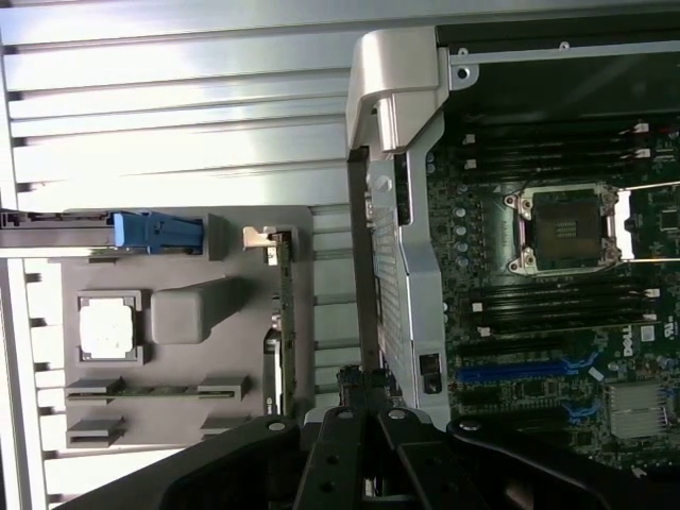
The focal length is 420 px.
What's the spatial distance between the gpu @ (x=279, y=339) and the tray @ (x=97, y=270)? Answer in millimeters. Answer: Approximately 186 millimeters.
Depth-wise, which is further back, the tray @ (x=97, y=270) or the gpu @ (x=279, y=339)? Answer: The tray.
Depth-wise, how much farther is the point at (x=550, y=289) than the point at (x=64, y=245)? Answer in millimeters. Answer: Approximately 138 millimeters.
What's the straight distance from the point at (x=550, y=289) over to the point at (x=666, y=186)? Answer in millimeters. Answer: Approximately 133 millimeters.
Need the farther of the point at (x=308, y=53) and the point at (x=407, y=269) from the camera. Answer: The point at (x=308, y=53).
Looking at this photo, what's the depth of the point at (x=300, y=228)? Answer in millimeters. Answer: Approximately 363 millimeters.
